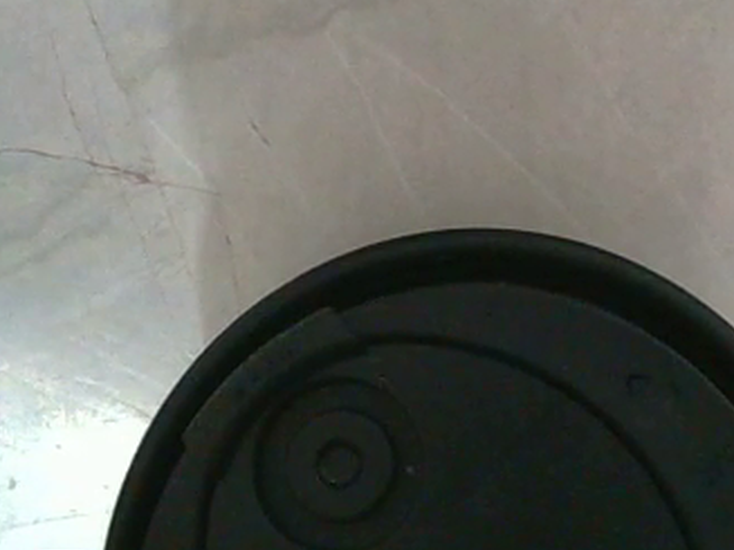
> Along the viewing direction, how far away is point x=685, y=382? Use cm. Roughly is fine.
Point x=685, y=382 sits about 9 cm away.
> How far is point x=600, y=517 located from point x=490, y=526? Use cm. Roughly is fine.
Close to 1 cm.
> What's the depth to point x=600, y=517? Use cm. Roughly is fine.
I'd say 9 cm.
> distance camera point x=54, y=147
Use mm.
Depth: 168 mm.
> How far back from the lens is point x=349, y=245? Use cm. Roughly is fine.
Its depth is about 17 cm.
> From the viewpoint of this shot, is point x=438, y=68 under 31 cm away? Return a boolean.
True
